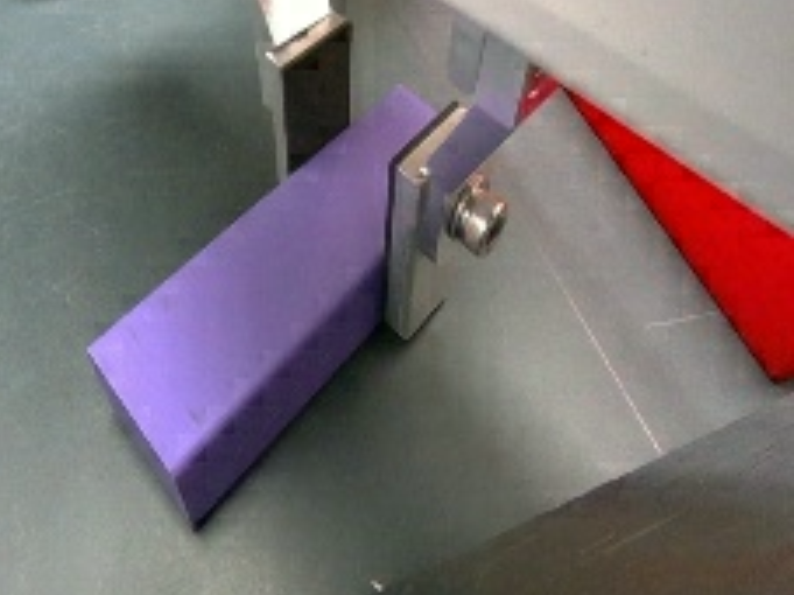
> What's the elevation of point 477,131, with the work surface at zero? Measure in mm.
Measured up from the work surface, point 477,131 is at 39 millimeters.
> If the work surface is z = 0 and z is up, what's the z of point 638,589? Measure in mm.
Relative to the work surface, the height of point 638,589 is 29 millimeters.
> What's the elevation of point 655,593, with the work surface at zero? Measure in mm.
Point 655,593 is 31 millimeters above the work surface.
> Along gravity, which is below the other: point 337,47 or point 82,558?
Of point 337,47 and point 82,558, point 82,558 is lower.
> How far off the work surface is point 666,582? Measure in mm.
Point 666,582 is 30 millimeters above the work surface.
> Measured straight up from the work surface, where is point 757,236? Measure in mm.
Relative to the work surface, the height of point 757,236 is 19 millimeters.
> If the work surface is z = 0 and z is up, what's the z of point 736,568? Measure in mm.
Relative to the work surface, the height of point 736,568 is 33 millimeters.
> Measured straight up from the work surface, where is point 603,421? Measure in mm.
Point 603,421 is 0 millimeters above the work surface.
